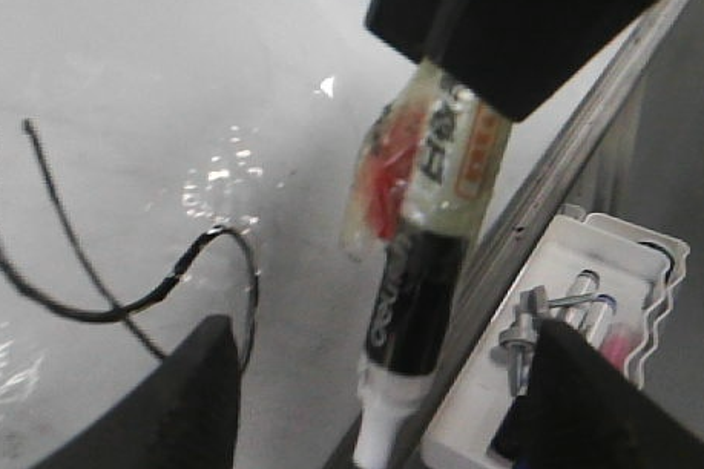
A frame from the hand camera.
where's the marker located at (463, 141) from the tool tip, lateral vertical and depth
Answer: 1.4 centimetres right, 3.0 centimetres up, 2.2 centimetres forward.
